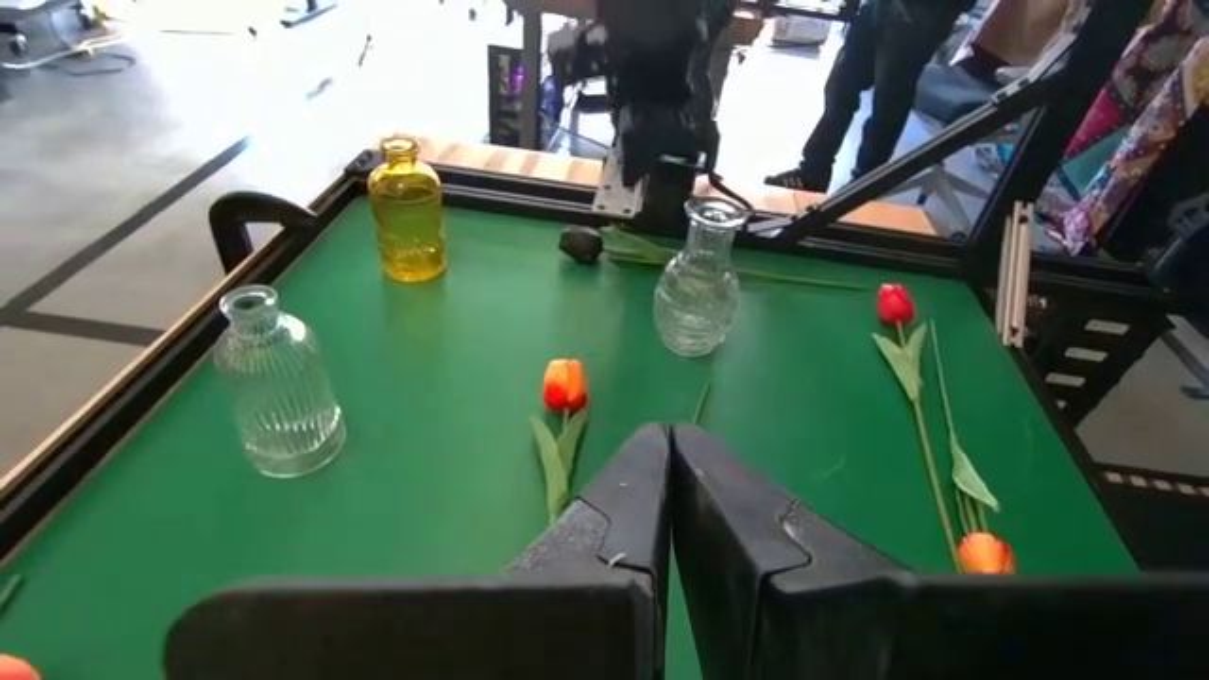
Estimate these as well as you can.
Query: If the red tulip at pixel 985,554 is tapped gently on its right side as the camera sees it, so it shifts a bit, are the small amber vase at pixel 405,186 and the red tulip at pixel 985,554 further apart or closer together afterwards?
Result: closer together
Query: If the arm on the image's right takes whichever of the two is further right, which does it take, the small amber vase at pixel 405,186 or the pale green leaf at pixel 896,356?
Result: the pale green leaf
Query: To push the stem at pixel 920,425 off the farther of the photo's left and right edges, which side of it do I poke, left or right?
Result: right
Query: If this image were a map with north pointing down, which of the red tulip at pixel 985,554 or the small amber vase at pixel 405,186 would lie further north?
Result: the red tulip
